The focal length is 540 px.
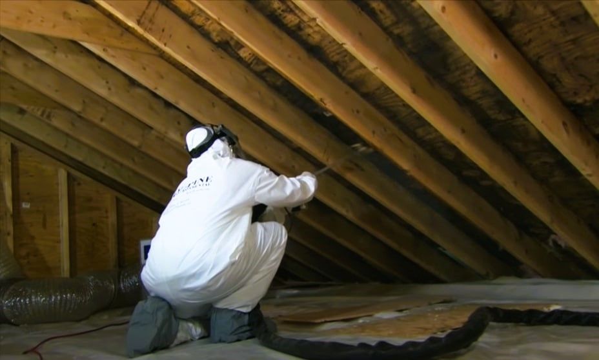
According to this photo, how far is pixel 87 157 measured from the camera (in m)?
4.07

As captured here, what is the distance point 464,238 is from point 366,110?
1354 mm

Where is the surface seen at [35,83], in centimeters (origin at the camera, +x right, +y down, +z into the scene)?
(-153, -56, 315)

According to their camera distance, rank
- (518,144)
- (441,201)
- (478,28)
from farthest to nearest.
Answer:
(441,201) > (518,144) > (478,28)

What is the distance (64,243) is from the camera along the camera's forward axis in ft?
14.2

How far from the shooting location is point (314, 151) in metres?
2.94

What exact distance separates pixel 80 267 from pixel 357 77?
10.0ft

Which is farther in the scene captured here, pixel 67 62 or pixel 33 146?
pixel 33 146

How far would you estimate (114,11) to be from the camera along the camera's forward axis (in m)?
2.38

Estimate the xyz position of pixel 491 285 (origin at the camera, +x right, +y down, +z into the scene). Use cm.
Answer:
(124, 68, 350)

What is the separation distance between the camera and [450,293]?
3.62 m

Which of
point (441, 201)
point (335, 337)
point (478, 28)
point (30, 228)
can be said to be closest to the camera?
point (478, 28)

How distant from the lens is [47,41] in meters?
2.85

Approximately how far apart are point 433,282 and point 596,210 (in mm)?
1602

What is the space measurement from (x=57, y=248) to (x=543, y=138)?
3635mm

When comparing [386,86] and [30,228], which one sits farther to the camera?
[30,228]

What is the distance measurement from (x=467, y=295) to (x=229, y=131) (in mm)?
1998

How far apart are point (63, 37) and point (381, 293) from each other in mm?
2587

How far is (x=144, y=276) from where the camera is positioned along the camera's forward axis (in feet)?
7.81

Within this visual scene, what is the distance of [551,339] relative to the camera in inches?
77.5

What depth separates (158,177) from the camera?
395 cm

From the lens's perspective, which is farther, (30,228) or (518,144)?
(30,228)

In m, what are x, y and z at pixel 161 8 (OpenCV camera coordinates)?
(-0.64, -0.79, 2.52)
